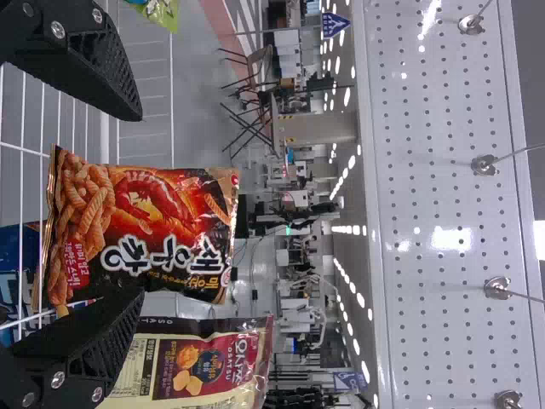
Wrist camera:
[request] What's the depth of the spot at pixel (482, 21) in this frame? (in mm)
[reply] 414
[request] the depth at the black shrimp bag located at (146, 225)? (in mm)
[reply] 358
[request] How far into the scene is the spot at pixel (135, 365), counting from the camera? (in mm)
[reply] 340
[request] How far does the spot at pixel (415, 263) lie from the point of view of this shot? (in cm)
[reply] 39.7
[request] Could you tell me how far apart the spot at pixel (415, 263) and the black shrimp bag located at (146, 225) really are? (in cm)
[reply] 31.1
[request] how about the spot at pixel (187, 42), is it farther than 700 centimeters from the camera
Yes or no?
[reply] No.
